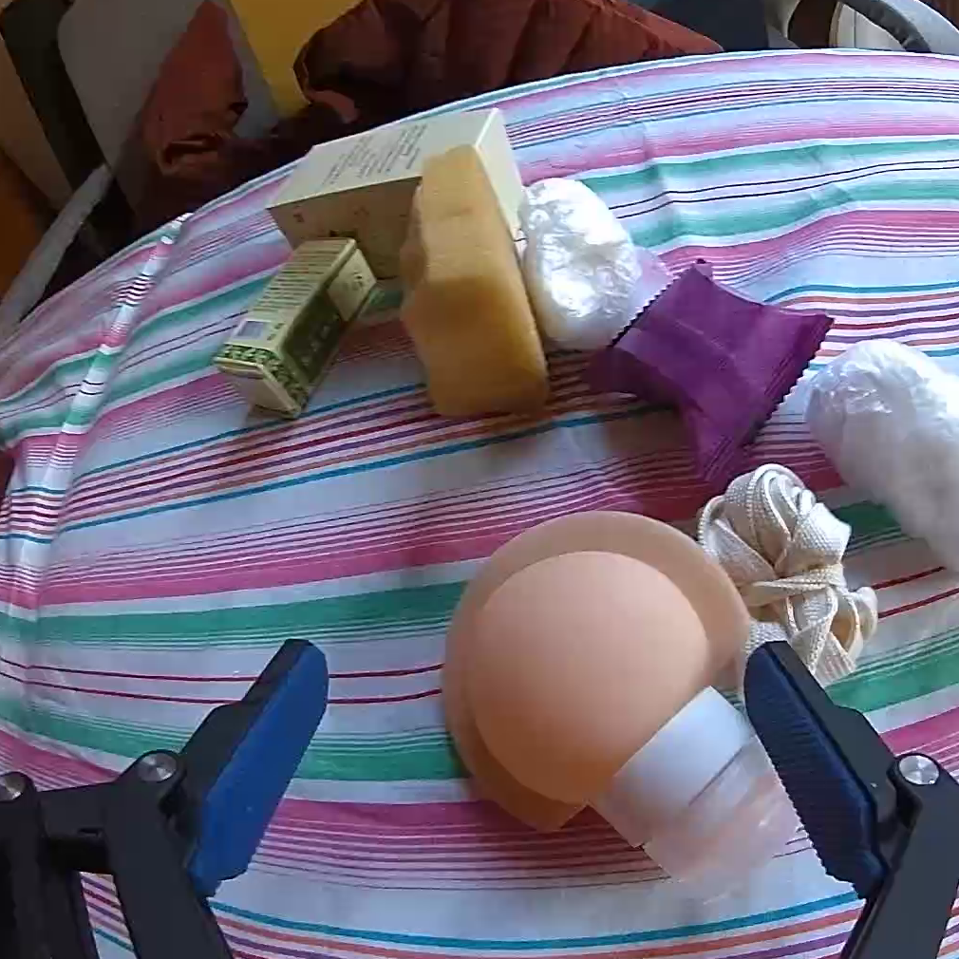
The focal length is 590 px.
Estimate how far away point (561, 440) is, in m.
0.180
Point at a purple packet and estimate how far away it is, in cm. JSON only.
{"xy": [713, 352], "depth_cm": 14.3}
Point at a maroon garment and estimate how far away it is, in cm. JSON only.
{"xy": [433, 40], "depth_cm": 39.2}
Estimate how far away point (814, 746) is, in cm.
7.7
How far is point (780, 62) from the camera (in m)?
0.267
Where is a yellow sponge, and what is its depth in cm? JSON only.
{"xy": [465, 310], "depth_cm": 15.0}
